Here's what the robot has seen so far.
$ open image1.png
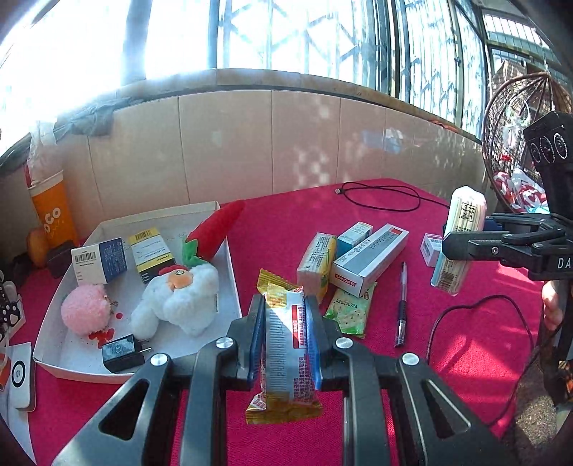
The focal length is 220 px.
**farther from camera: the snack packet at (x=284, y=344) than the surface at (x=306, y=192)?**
nope

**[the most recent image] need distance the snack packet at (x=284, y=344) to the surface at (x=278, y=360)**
0.9 centimetres

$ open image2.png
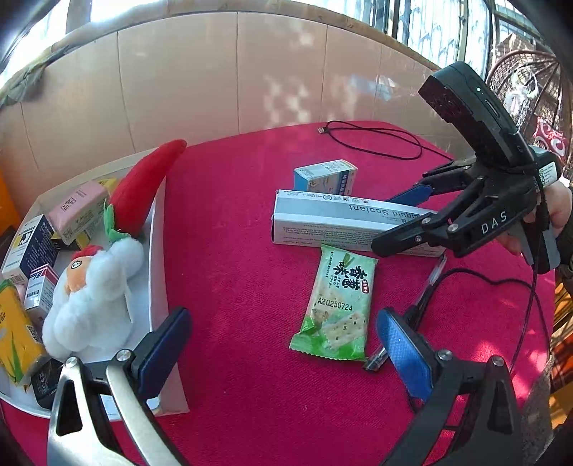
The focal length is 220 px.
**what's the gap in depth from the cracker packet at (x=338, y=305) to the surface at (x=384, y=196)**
11.2 centimetres

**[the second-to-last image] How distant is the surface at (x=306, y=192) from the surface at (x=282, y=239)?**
21.7 centimetres

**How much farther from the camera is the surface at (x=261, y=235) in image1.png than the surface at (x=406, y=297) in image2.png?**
20.8 centimetres

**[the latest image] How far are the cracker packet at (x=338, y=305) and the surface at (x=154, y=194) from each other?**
17.7 centimetres

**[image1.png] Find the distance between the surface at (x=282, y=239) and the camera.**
35.8 centimetres

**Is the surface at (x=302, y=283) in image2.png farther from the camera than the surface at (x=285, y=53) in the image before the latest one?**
nope

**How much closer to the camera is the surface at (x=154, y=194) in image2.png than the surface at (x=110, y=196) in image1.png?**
17.2 centimetres

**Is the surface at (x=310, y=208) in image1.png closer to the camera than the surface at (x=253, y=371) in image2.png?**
nope

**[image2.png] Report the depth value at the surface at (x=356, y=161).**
31.5 centimetres

